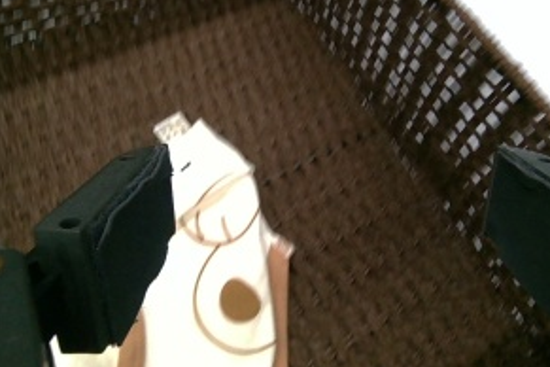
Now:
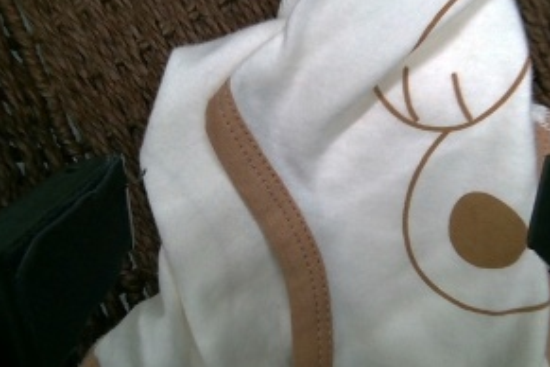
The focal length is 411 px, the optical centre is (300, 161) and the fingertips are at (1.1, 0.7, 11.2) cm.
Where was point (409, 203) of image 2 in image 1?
[197, 285]
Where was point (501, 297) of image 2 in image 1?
[248, 341]
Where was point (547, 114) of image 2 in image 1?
[278, 240]
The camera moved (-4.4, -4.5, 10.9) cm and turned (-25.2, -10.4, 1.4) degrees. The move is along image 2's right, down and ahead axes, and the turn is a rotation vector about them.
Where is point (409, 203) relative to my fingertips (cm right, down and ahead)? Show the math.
In image 1: (197, 285)
Lens distortion: small
Without the rotation = (197, 285) rotated by (25.2, 10.4, -1.4) degrees = (277, 100)
Parallax in x = 277 - 409 = -132 px
Pixels from centre = 277 - 300 = -23 px
Depth = (focal length × move right - pixels from centre × move ahead) / parallax = (411 × (-4.4) - (-23) × 10.9) / (-132) = (-1808.4 - (-250.7)) / (-132) = -1557.7 / (-132) = 11.8 cm
Right of the camera = (x - centre x) × depth / focal length = (409 - 300) × 11.8 / 411 = 3.1 cm
Down from the camera = (y - centre y) × depth / focal length = (203 - 161) × 11.8 / 411 = 1.2 cm
From the fingertips = (right, down, depth) - fingertips = (3.1, 1.2, 11.8) - (1.1, 0.7, 11.2) = (2.0, 0.5, 0.6) cm
If I closed now, would that point be between the fingertips? maybe
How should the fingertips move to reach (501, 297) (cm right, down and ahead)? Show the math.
In image 1: (248, 341)
Lens distortion: small
Without the rotation = (248, 341) rotated by (25.2, 10.4, -1.4) degrees = (327, 149)
Parallax in x = 327 - 501 = -174 px
Pixels from centre = 327 - 300 = 27 px
Depth = (focal length × move right - pixels from centre × move ahead) / parallax = (411 × (-4.4) - 27 × 10.9) / (-174) = (-1808.4 - 294.3) / (-174) = -2102.7 / (-174) = 12.1 cm
Right of the camera = (x - centre x) × depth / focal length = (501 - 300) × 12.1 / 411 = 5.9 cm
Down from the camera = (y - centre y) × depth / focal length = (297 - 161) × 12.1 / 411 = 4.0 cm
From the fingertips = (right, down, depth) - fingertips = (5.9, 4.0, 12.1) - (1.1, 0.7, 11.2) = (4.8, 3.3, 0.9) cm
If I closed now, would that point be between the fingertips? no
